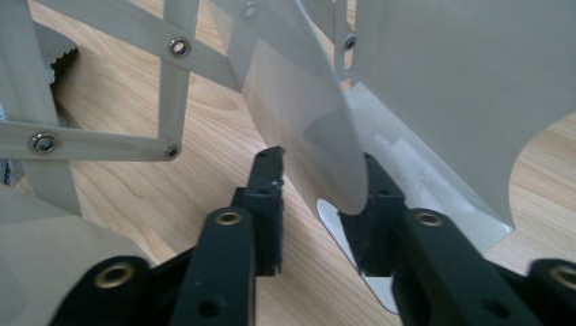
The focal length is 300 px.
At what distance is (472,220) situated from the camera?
0.542 ft

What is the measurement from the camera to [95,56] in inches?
11.01

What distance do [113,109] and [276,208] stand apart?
22.8 centimetres

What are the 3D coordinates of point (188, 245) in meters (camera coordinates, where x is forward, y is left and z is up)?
(0.183, 0.062, -0.051)

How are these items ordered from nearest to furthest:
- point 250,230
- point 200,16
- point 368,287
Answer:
point 250,230
point 368,287
point 200,16

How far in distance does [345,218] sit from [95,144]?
0.082 metres

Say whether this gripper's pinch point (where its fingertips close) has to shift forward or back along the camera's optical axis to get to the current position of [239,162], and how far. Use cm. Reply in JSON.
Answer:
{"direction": "forward", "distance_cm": 9.4}

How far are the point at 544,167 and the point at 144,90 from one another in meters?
0.295

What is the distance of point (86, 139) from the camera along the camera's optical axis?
0.089 metres

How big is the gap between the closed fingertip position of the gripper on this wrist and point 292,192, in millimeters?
80

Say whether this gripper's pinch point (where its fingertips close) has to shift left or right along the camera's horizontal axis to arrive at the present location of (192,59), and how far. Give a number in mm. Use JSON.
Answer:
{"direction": "left", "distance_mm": 42}

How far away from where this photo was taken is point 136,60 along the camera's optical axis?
27.0cm

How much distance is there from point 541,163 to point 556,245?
1.99 inches

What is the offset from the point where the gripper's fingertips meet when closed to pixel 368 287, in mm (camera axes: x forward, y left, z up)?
(48, -35, -61)

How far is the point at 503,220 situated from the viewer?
0.544 feet

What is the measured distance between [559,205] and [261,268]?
18.5 cm

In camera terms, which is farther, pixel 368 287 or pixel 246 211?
pixel 368 287

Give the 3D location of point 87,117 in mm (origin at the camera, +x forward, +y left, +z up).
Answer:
(245, 167, 38)

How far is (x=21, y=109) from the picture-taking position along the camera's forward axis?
0.248ft

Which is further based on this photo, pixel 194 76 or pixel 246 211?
pixel 194 76

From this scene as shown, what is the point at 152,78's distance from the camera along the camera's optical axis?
10.10 inches

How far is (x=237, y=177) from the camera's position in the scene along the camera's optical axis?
7.93 inches

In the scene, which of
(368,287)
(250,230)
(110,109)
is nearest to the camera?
(250,230)

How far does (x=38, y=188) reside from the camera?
85 millimetres

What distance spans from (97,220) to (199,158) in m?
0.079

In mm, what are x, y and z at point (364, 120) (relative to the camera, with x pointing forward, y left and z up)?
(189, -49, 27)
